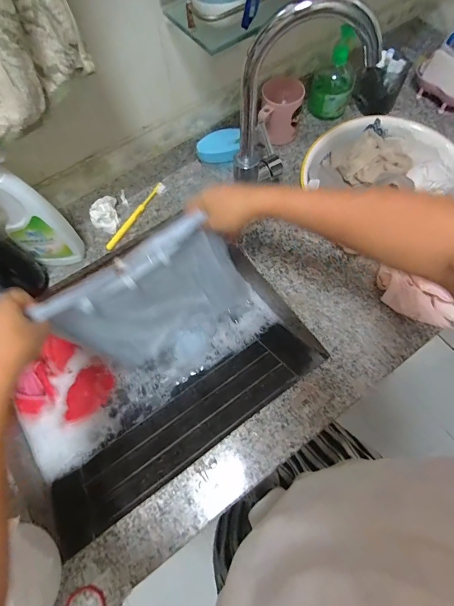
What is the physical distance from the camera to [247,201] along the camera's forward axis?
1.221 ft

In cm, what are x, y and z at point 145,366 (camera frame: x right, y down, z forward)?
(-16.0, 12.4, 65.5)

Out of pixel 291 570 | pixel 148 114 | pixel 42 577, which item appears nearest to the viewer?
pixel 291 570

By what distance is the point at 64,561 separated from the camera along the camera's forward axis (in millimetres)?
452

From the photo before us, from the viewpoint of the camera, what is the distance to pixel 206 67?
0.579 metres

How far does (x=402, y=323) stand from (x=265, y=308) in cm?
24.9

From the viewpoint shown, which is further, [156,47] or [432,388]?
[432,388]

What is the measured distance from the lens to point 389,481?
300mm

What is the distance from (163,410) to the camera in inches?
23.75

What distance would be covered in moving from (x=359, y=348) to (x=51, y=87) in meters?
0.551

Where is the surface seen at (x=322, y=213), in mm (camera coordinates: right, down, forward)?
(94, -88, 331)

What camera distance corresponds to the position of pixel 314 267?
61.1cm

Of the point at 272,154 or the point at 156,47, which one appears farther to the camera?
the point at 272,154

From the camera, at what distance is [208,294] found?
619 mm

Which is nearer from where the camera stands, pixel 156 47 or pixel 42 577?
pixel 42 577

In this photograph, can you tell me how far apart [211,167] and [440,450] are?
1217 mm

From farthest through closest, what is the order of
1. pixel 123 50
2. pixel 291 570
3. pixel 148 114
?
pixel 148 114, pixel 123 50, pixel 291 570

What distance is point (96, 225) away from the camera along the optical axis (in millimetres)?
652

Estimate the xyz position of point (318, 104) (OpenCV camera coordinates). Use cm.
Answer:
(19.9, -42.9, 72.9)

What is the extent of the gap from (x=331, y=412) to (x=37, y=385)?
52.4cm

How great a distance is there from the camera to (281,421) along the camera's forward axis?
50.7cm

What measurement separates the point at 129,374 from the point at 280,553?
0.431 meters

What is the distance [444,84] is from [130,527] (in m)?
1.000
